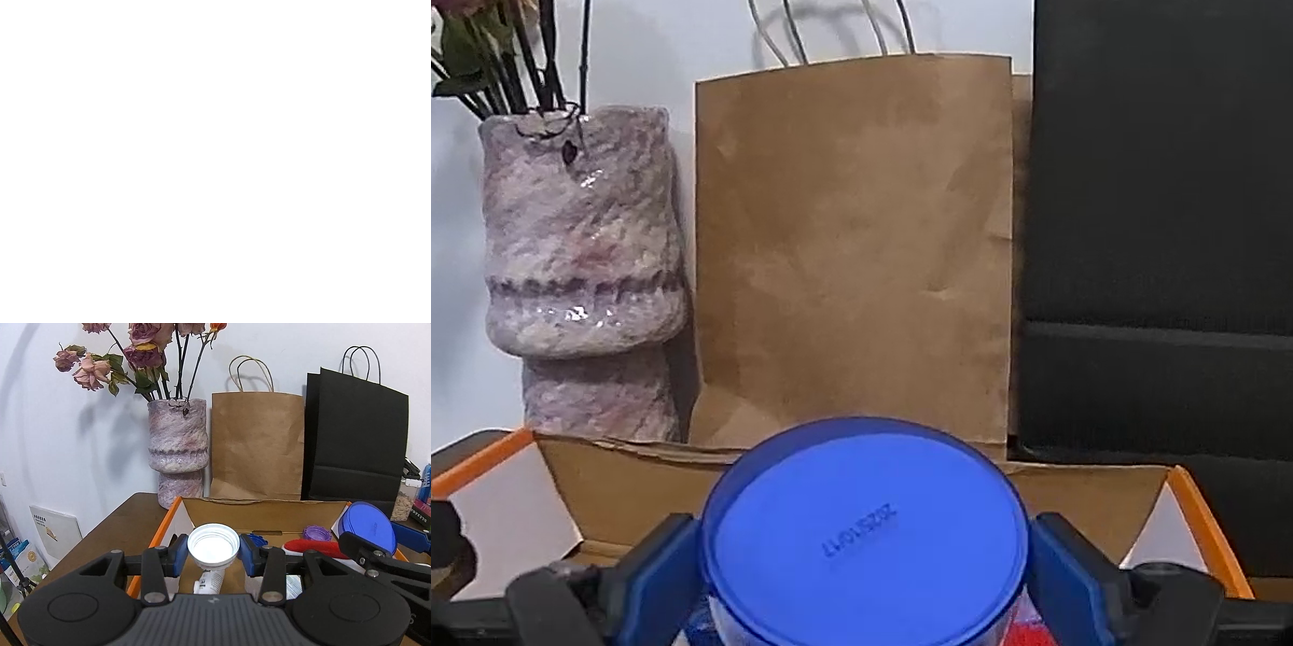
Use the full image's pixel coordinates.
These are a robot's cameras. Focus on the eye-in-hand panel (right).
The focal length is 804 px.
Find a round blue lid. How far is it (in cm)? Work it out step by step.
Position in the image: (862, 556)
Opposite edges: (700, 565), (1027, 565)
Apparent size = 1027 - 700 = 327 px
Actual size ≈ 5.7 cm
Depth = focal length × actual size / apparent size = 804 × 5.7 / 327 = 14.0 cm
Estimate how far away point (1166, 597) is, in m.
0.089
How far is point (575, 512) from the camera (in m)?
0.405
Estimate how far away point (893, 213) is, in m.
0.442
